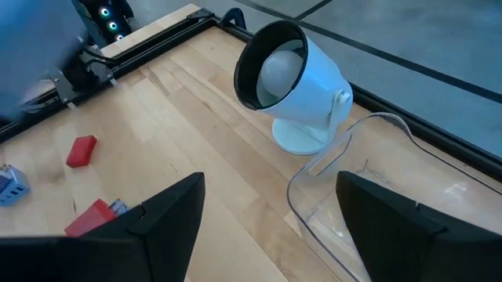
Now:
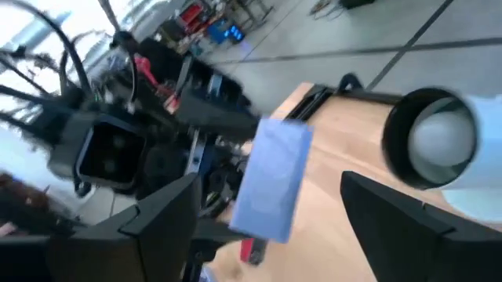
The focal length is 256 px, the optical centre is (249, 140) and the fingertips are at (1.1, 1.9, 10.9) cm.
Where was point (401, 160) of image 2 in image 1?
[247, 86]
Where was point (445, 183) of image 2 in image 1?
[269, 106]
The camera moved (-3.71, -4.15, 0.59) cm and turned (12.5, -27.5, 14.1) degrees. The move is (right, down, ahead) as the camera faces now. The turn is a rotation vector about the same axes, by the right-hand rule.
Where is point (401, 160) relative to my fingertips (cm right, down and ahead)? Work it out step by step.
Same point in image 1: (247, 86)
Lens distortion: small
Corrected for the turn = (247, 86) rotated by (-12.5, 27.5, -14.1) degrees = (369, 126)
Disparity in y = 126 − 160 = -34 px
Pixels from centre = 126 − 140 = -14 px
Depth = (focal length × move down − pixels from centre × move ahead) / disparity = (256 × (-4.15) − (-14) × 0.59) / (-34) = (-1062.4 − (-8.26)) / (-34) = -1054.14 / (-34) = 31.0 cm
Right of the camera ≈ 18.7 cm
Down from the camera ≈ 2.5 cm
Offset = (right, down, depth) − fingertips = (18.7, 2.5, 31.0) − (1.1, 1.9, 10.9) = (17.6, 0.6, 20.1) cm
Would the fingertips close on that exact spot? no
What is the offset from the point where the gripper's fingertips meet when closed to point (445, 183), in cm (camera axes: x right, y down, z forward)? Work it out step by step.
Same point in image 1: (269, 106)
Lens distortion: small
Corrected for the turn = (269, 106) rotated by (-12.5, 27.5, -14.1) degrees = (403, 140)
Disparity in y = 140 − 183 = -43 px
Pixels from centre = 140 − 140 = 0 px
Depth = (focal length × move down − pixels from centre × move ahead) / disparity = (256 × (-4.15) − 0 × 0.59) / (-43) = (-1062.4 − 0) / (-43) = -1062.4 / (-43) = 24.7 cm
Right of the camera ≈ 19.2 cm
Down from the camera ≈ 4.3 cm
Offset = (right, down, depth) − fingertips = (19.2, 4.3, 24.7) − (1.1, 1.9, 10.9) = (18.1, 2.4, 13.8) cm
Would the fingertips close on that exact spot? no
